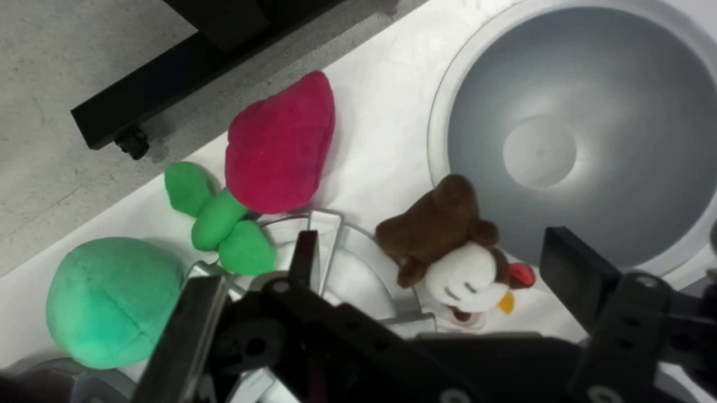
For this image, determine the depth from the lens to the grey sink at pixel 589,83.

The z-distance from the camera to the grey sink at pixel 589,83 is 23.1cm.

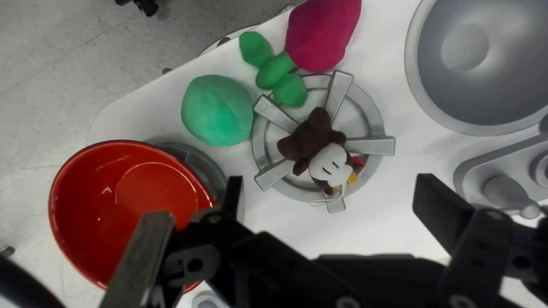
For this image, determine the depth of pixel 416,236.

The z-distance from the camera to pixel 416,236 is 34.7cm.

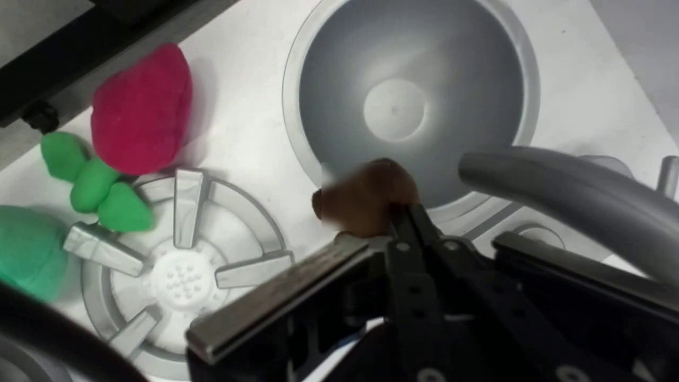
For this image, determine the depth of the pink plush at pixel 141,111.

The z-distance from the camera to the pink plush at pixel 141,111 is 20.9cm.

